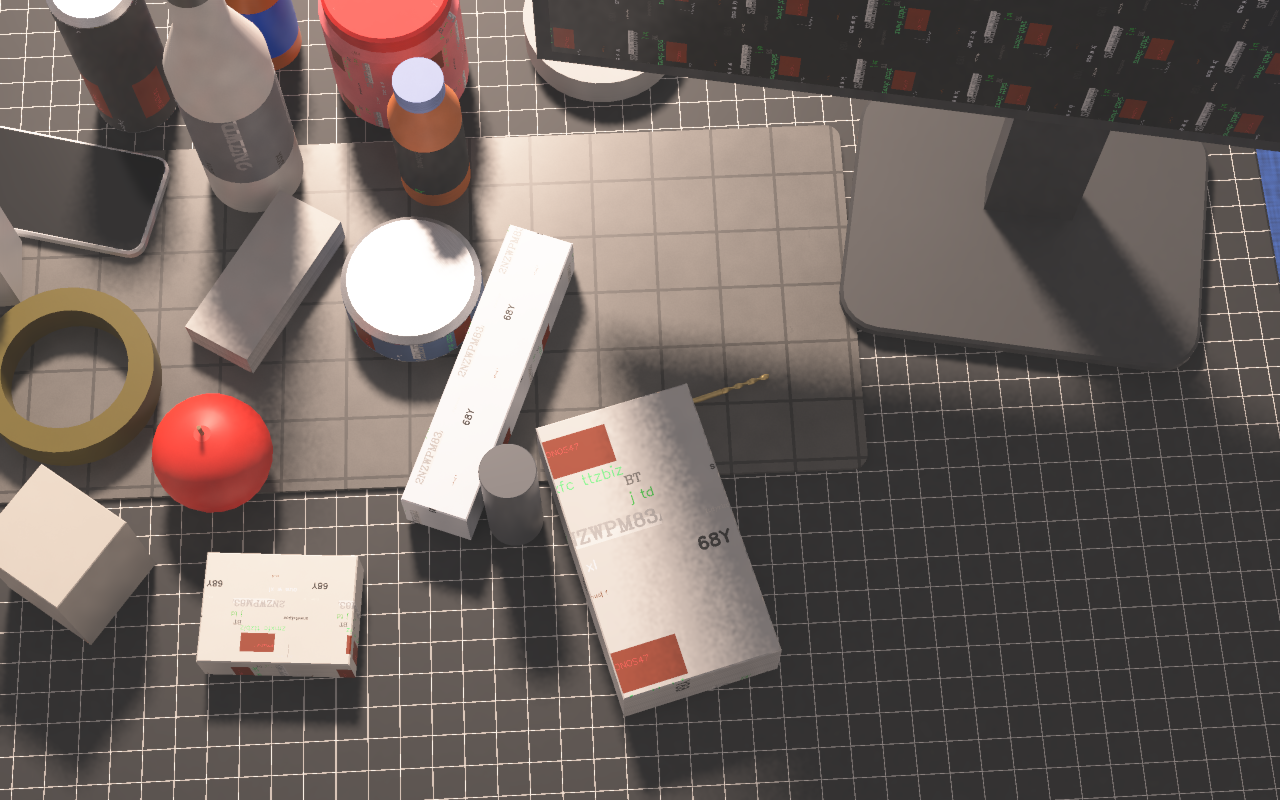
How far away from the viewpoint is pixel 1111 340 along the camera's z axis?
128.4 centimetres

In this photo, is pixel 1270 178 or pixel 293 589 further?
pixel 1270 178

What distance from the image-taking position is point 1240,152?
1.346 m

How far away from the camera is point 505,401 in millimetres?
1241

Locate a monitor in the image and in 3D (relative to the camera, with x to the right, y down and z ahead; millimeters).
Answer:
(973,195), at (208, -127, 1320)

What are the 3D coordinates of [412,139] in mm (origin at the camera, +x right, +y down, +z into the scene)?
(-134, -154, 1251)

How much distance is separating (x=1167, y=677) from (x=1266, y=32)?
376 millimetres

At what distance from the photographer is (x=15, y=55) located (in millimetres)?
1372

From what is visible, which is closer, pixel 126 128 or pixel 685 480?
pixel 685 480

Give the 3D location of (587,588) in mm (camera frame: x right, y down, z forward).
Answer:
(-30, 106, 1195)

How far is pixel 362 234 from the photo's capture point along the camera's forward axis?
1322 mm

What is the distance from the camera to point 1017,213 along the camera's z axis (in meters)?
1.315

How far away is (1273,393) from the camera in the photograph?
1286 millimetres

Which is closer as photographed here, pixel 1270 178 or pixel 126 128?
pixel 126 128

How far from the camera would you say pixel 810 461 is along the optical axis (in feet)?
4.155

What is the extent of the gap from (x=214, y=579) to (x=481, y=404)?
0.601 ft

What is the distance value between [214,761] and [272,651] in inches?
2.84

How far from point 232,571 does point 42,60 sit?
38.6cm
